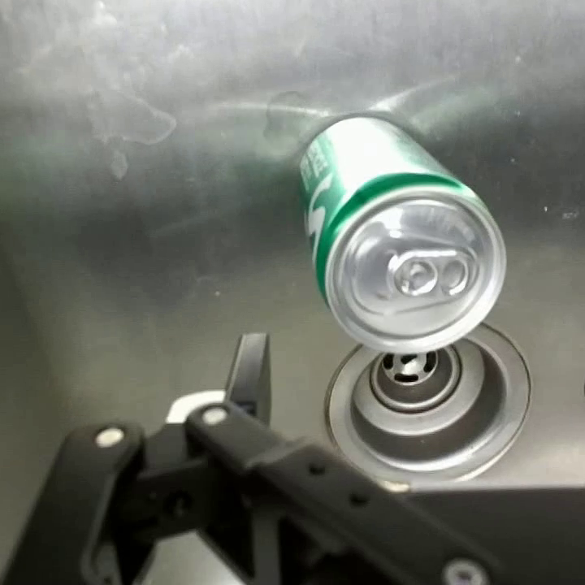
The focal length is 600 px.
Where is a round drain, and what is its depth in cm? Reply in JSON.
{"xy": [426, 409], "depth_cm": 33.0}
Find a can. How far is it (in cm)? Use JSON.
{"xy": [400, 224], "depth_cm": 16.8}
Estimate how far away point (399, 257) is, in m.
0.170
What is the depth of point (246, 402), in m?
0.124
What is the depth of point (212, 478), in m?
0.113
